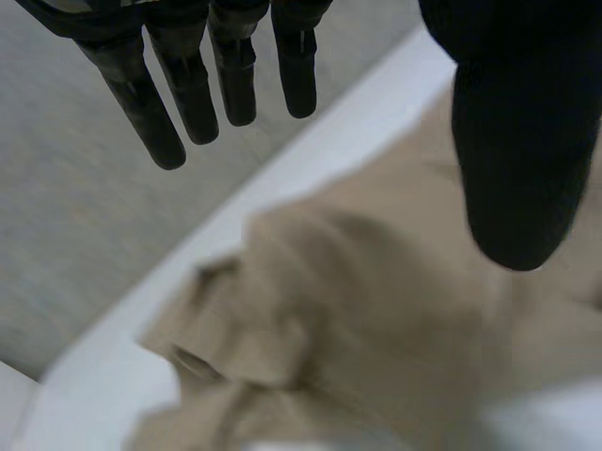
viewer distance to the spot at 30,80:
55.2 centimetres
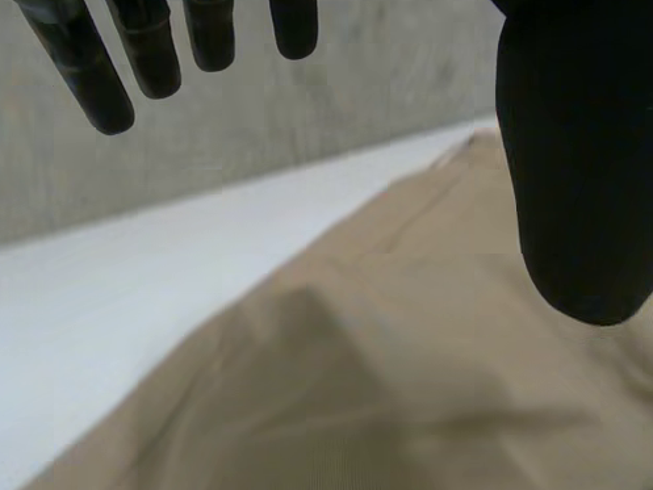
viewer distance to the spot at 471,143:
43.3 centimetres
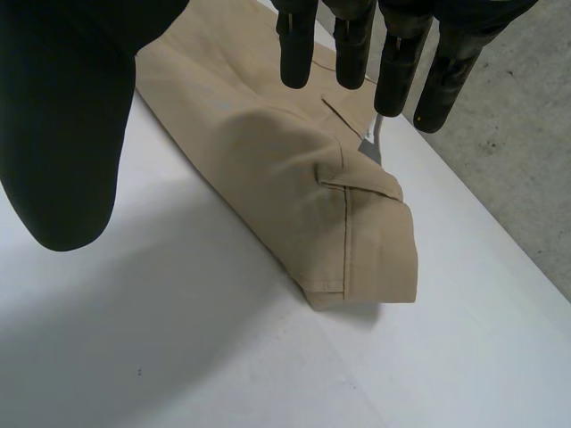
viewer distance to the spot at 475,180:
62.9 centimetres
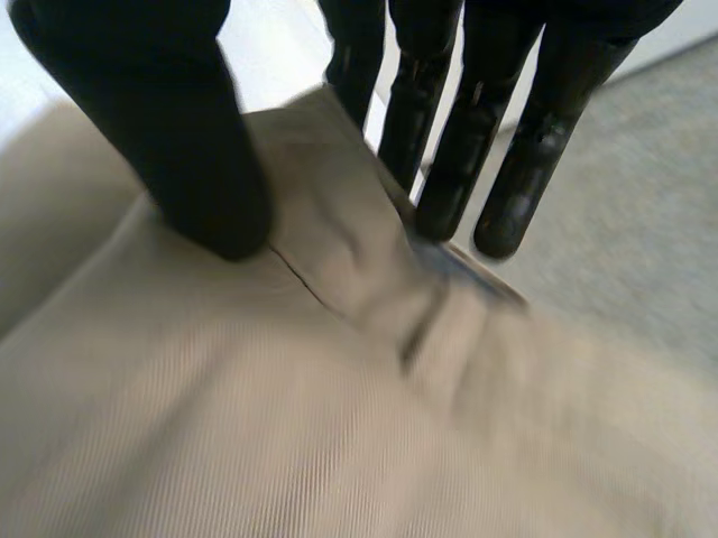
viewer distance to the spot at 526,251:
71.4 centimetres
